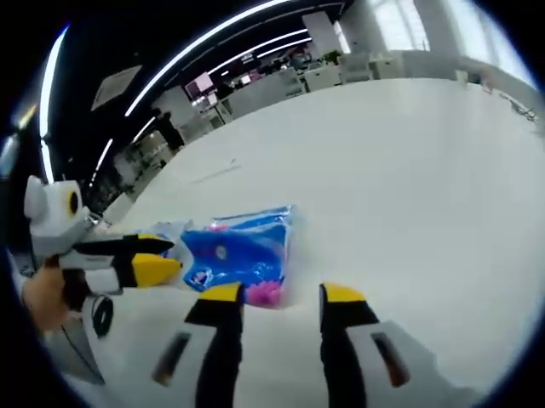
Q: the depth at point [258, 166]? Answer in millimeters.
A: 331 mm
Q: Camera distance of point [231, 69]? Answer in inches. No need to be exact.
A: 96 in
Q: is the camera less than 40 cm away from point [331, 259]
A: Yep
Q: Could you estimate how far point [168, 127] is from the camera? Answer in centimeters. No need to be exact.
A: 264 cm
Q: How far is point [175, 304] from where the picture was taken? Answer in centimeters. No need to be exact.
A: 17 cm
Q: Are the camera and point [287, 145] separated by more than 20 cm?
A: Yep
